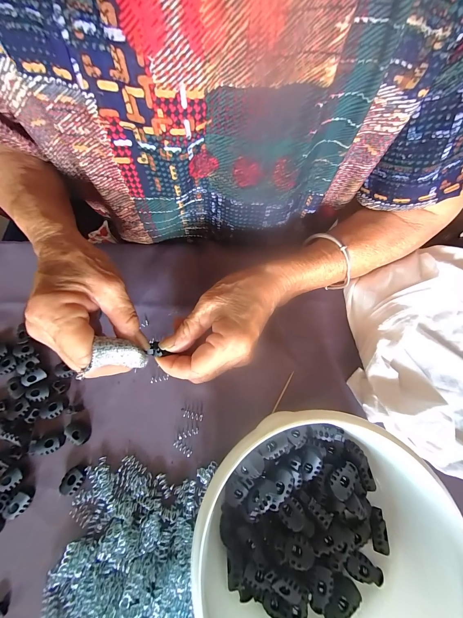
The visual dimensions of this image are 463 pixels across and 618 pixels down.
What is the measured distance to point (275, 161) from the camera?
19.1cm

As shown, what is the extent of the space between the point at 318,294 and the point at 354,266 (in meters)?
0.048

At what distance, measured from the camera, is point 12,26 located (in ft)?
0.456

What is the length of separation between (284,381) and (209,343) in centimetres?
10.1

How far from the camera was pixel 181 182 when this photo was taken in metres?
0.207

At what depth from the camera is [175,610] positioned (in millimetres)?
178

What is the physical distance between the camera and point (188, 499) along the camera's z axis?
0.694 feet

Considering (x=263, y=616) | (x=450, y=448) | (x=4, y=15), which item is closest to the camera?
(x=4, y=15)

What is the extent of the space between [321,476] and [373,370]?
3.88 inches

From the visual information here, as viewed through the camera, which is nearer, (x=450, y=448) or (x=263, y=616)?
(x=263, y=616)

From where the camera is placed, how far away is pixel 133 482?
0.217 metres

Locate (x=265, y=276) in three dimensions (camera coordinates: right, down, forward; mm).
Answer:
(29, -28, 213)

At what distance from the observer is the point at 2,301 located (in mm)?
283

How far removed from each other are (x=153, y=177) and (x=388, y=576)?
14.17 inches

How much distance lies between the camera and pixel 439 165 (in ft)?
0.621

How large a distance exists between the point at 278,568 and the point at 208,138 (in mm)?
311

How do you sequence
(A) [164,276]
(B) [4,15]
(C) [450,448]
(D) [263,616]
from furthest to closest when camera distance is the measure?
(A) [164,276]
(C) [450,448]
(D) [263,616]
(B) [4,15]

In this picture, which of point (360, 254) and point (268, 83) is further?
point (360, 254)

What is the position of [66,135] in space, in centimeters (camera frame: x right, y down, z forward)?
(-12.3, -12.9, 18.5)

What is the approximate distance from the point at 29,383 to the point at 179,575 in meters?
0.211

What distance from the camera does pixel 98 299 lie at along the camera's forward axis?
18.4cm

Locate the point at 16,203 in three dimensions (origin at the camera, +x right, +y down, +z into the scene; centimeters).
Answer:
(-17.8, -8.7, 20.7)

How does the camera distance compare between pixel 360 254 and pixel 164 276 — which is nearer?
pixel 360 254
